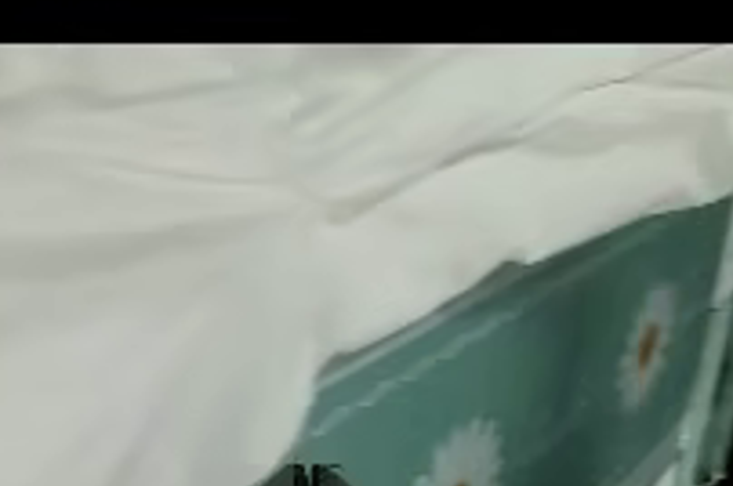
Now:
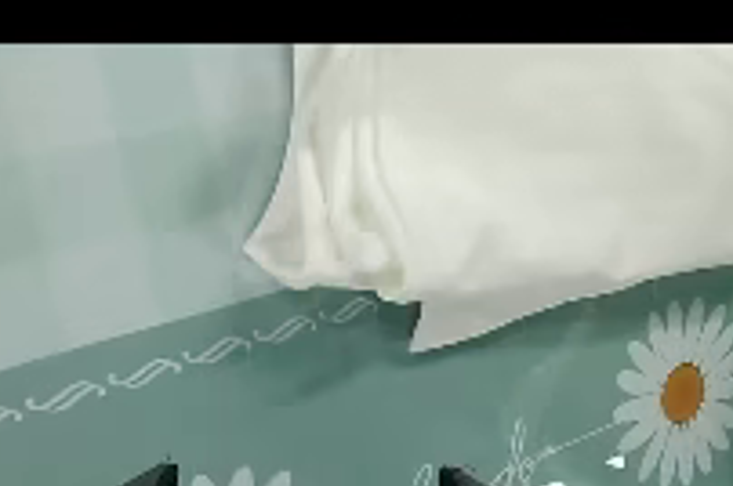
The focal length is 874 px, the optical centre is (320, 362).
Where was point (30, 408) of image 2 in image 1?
out of view
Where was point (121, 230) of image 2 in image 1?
out of view
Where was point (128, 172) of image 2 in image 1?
out of view
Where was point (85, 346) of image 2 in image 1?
out of view
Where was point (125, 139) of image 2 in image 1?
out of view
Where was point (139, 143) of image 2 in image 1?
out of view
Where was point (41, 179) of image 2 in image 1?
out of view
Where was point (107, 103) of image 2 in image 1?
out of view
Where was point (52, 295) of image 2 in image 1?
out of view
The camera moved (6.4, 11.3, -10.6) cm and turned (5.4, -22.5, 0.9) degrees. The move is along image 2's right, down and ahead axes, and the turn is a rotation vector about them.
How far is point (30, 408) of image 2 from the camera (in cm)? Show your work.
Match in image 1: out of view, so can't triangulate
Estimated depth ≈ 34.5 cm
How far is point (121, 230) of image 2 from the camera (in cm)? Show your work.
Match in image 1: out of view, so can't triangulate
Estimated depth ≈ 35.2 cm
